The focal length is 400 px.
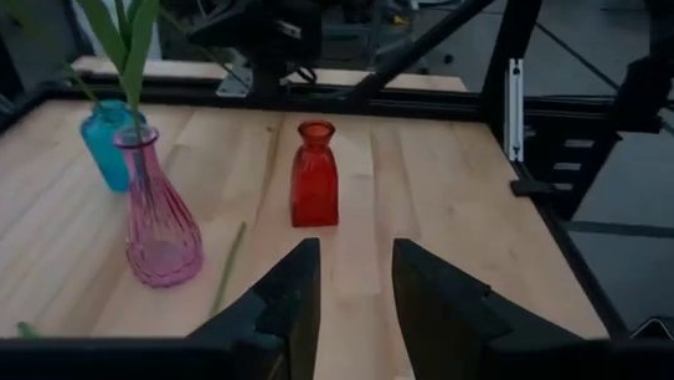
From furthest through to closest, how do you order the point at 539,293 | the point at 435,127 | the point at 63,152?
the point at 435,127 > the point at 63,152 > the point at 539,293

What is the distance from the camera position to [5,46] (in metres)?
2.055

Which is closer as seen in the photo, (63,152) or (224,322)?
(224,322)

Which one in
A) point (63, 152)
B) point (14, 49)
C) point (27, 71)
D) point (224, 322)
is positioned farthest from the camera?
point (14, 49)

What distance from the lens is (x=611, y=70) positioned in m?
3.326

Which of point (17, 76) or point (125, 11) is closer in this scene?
point (125, 11)

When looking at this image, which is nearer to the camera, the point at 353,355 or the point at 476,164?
the point at 353,355

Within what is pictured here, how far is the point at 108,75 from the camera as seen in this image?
0.687 meters

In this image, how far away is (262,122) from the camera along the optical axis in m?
0.622

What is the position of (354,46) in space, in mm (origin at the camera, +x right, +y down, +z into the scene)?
(133, -1104, 3095)

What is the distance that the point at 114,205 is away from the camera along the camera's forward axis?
0.453m

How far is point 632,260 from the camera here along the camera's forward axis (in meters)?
1.670

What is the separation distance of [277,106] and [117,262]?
0.356m

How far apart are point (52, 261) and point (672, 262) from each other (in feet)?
6.930

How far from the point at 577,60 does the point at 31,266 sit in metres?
3.996

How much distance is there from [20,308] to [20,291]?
21mm

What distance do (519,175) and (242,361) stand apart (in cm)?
57.7

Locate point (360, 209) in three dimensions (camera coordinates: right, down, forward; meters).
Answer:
(0.027, 0.022, 0.474)

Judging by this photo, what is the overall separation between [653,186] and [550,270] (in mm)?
2170

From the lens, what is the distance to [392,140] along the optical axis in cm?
60.3

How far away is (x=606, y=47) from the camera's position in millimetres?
3747

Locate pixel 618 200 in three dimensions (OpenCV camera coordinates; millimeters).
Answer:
(1359, 51, 1966)

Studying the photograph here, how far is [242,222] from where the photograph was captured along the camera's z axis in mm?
444
